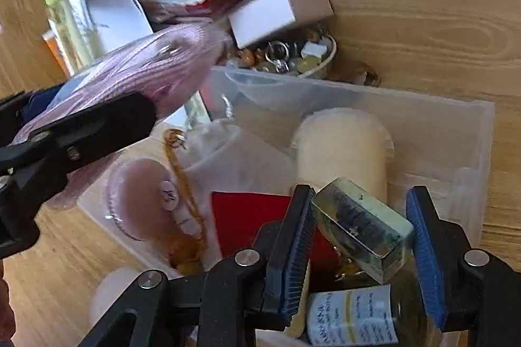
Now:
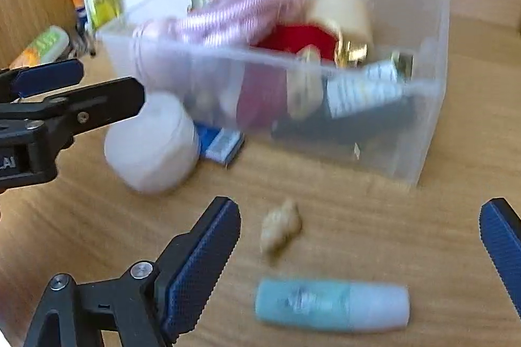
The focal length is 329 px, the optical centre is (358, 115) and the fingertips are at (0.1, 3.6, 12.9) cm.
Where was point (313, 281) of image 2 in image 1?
out of view
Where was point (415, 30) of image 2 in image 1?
[448, 156]
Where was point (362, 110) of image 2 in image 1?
[348, 346]
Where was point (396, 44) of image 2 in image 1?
[423, 172]
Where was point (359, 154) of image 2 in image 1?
out of view
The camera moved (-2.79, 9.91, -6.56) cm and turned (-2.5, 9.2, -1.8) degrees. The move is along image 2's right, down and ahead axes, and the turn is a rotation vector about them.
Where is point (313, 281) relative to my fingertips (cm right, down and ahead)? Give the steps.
Same point in image 1: out of view, so can't triangulate
Estimated depth: about 14.1 cm
Right of the camera: about -2.1 cm
Down from the camera: about 7.9 cm
From the fingertips = (right, down, depth) - fingertips = (-2.1, 7.9, 14.1) - (0.1, 3.6, 12.9) = (-2.2, 4.3, 1.2) cm
Is that point where the fingertips would close? no
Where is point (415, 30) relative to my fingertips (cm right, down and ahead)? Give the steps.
Same point in image 1: (448, 156)
Lens distortion: small
With the camera's turn undone = (448, 156) rotated by (2.5, -9.2, 1.8) degrees = (392, 142)
Shift in y = 142 - 30 = 112 px
Pixels from centre = 142 - 115 = 27 px
Depth = (focal length * move down - pixels from centre * move ahead) / shift = (329 * 9.91 - 27 * (-6.56)) / 112 = (3260.39 - (-177.12)) / 112 = 3437.51 / 112 = 30.7 cm
Right of the camera: about 5.5 cm
Down from the camera: about -8.2 cm
From the fingertips = (right, down, depth) - fingertips = (5.5, -8.2, 30.7) - (0.1, 3.6, 12.9) = (5.4, -11.8, 17.8) cm
Is that point where the fingertips would close? no
